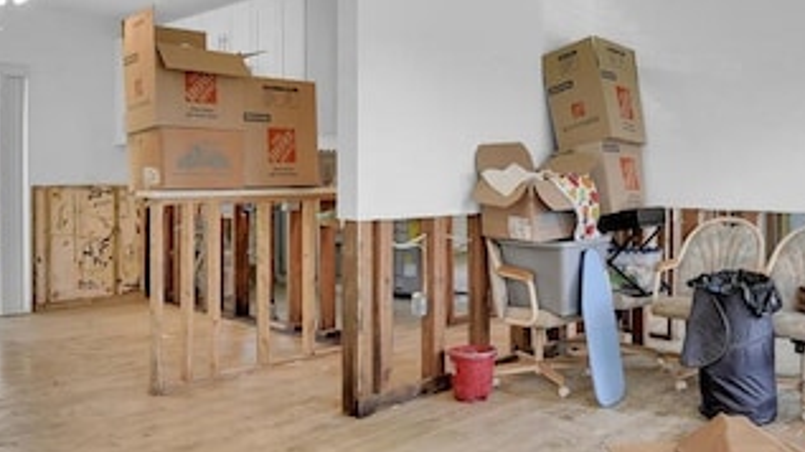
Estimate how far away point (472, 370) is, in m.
4.01
